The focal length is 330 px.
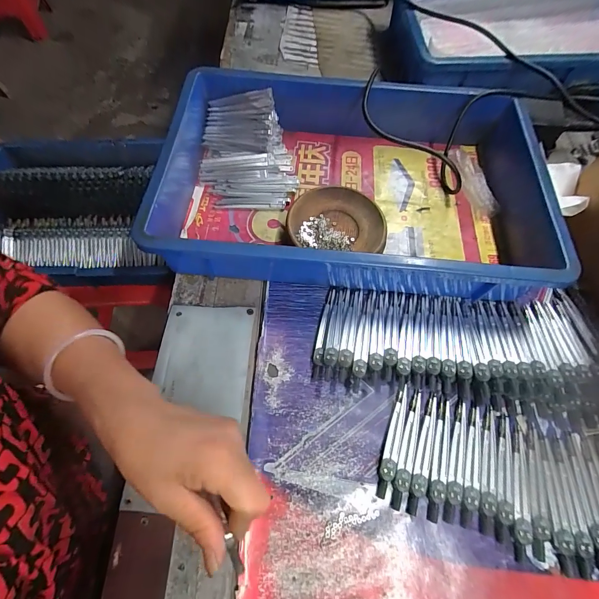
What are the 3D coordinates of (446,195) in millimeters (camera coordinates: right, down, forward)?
(194, -137, 452)

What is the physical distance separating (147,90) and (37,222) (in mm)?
1200

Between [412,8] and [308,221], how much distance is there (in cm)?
40.8

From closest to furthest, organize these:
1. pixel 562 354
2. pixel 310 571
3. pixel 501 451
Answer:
pixel 310 571 → pixel 501 451 → pixel 562 354

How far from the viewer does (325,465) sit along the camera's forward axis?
12.07 inches

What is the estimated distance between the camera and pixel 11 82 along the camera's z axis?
5.017ft

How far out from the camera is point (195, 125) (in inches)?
17.89

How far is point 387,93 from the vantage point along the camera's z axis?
1.488 ft

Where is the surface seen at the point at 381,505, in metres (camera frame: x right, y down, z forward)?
(0.073, 0.186, 0.292)

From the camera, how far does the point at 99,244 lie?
572 millimetres

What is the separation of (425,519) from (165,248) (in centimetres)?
34.4

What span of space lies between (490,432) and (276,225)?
32.6cm

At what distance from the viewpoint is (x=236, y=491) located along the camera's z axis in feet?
0.655

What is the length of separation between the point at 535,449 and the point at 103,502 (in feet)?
1.473

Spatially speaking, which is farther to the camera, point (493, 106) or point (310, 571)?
point (493, 106)

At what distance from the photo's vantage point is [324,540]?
0.279 m

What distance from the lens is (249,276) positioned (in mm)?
383

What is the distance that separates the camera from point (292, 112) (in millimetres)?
496

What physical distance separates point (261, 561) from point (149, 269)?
1.345ft

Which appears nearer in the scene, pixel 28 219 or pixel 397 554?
pixel 397 554

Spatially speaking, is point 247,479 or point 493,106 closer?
point 247,479

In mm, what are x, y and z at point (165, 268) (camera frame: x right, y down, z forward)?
(-207, -47, 508)

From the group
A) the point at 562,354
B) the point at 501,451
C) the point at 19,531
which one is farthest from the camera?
the point at 562,354
